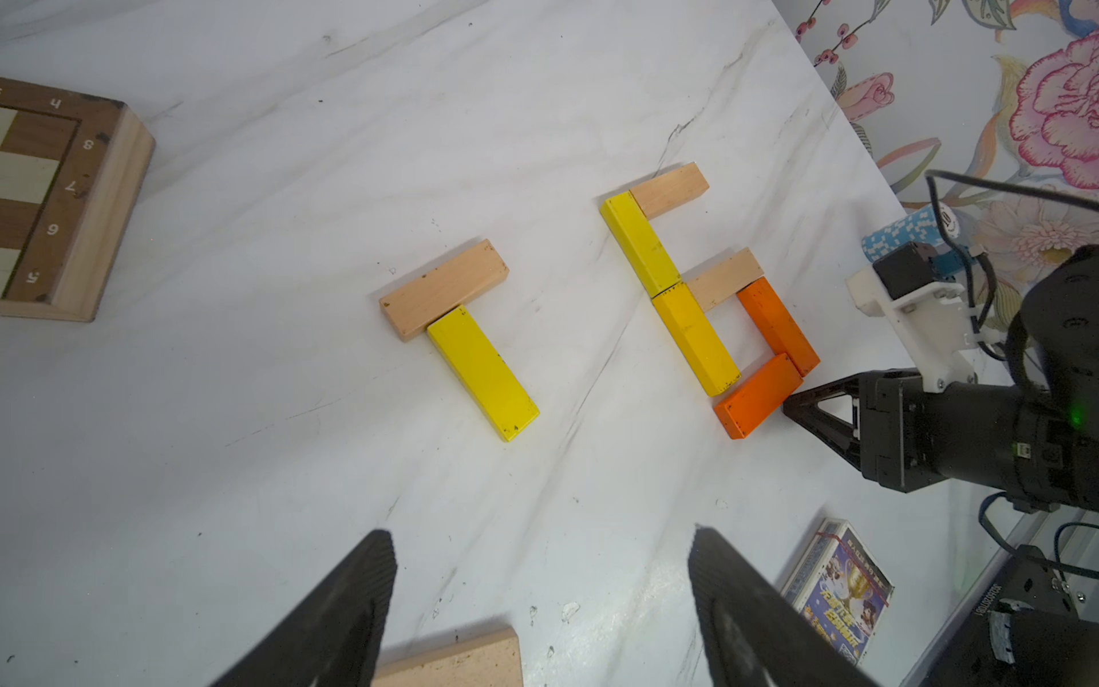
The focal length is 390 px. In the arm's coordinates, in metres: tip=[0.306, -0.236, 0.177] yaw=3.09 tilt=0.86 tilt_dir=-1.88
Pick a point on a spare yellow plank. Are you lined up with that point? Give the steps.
Spare yellow plank: at (482, 370)
Going straight down, the gripper lands at: (469, 512)
Error right in the image: about 0.001 m
Error up in the image: about 0.083 m
Image right, in the arm's axes = (cos(yaw), sin(yaw)) = (cos(3.09), sin(3.09)) = (-0.999, 0.052)
Image up, in the arm's axes = (-sin(yaw), cos(yaw)) = (-0.052, -0.999)
Move = error right * image right + error up * image up = 0.001 * (-0.999, 0.052) + 0.083 * (-0.052, -0.999) = (-0.005, -0.083) m
New position = tip + move = (0.306, -0.236) + (-0.005, -0.083) = (0.301, -0.319) m
Distance to move = sqrt((-0.005)^2 + (-0.083)^2) = 0.083 m
Lined up (within 0.02 m)? 0.083 >= 0.02, so no
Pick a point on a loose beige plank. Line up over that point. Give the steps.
Loose beige plank: at (453, 659)
Going straight down, the gripper lands at: (469, 512)
Error right in the image: about -0.005 m
Error up in the image: about -0.068 m
Image right, in the arm's axes = (cos(yaw), sin(yaw)) = (cos(3.09), sin(3.09)) = (-0.999, 0.052)
Image up, in the arm's axes = (-sin(yaw), cos(yaw)) = (-0.052, -0.999)
Move = error right * image right + error up * image up = -0.005 * (-0.999, 0.052) + (-0.068) * (-0.052, -0.999) = (0.009, 0.068) m
New position = tip + move = (0.306, -0.236) + (0.009, 0.068) = (0.315, -0.168) m
Distance to move = sqrt(0.009^2 + 0.068^2) = 0.069 m
Lined up before the move (within 0.02 m)? 0.069 >= 0.02, so no
